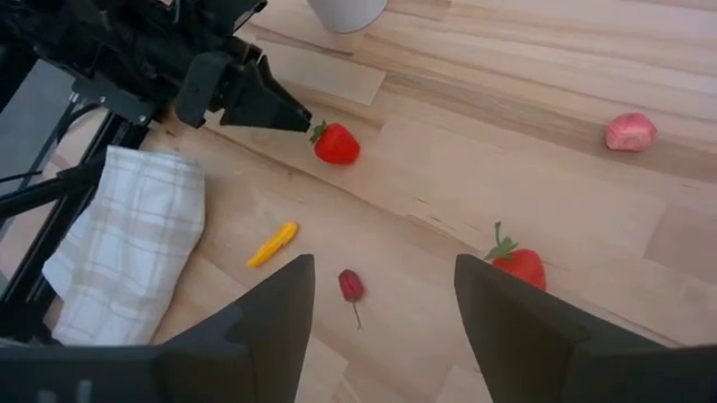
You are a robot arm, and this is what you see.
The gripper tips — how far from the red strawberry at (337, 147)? 0.258 m
